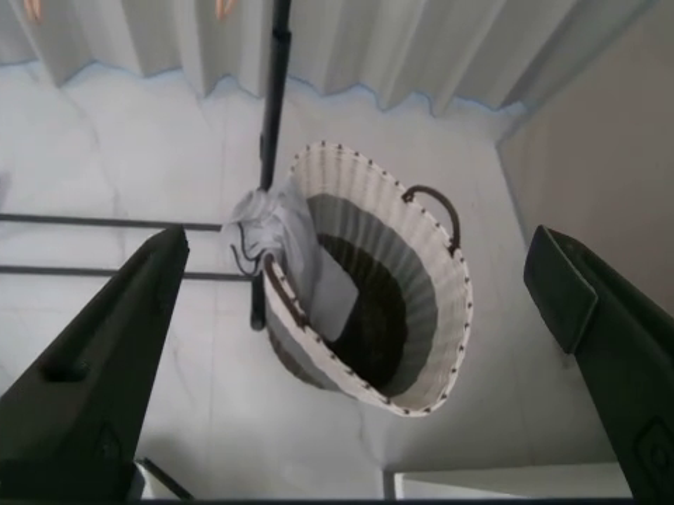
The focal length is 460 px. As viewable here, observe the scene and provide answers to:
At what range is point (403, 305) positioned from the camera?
107.5 cm

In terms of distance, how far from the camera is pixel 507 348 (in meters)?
1.283

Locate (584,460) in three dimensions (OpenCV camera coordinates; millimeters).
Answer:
(653, 551, 1204)

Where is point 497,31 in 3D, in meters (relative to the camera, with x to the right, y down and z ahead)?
(0.466, -0.643, 1.325)

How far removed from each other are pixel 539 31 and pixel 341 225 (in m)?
0.849

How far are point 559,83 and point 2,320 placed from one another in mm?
1716

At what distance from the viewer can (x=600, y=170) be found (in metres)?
1.205

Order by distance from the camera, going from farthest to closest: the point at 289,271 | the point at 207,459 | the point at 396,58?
the point at 396,58
the point at 207,459
the point at 289,271

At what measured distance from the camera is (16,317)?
1052 millimetres

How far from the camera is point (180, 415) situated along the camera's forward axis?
3.437 feet

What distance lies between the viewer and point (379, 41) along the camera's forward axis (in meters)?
1.344

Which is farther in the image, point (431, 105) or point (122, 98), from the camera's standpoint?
point (431, 105)

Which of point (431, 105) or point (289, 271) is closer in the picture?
point (289, 271)

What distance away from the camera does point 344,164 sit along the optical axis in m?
0.919

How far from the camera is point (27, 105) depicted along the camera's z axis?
1.276 meters

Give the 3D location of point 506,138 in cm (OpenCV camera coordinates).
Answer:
(57.4, -38.9, 155.7)

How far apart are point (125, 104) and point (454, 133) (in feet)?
3.484

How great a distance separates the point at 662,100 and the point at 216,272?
1.150m

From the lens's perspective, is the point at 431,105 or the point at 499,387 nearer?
the point at 499,387

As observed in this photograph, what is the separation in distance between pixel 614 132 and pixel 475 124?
510 mm

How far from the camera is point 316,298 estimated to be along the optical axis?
3.702ft

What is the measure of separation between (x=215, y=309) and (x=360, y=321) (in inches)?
14.64

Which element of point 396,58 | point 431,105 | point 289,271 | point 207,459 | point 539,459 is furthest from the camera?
point 431,105
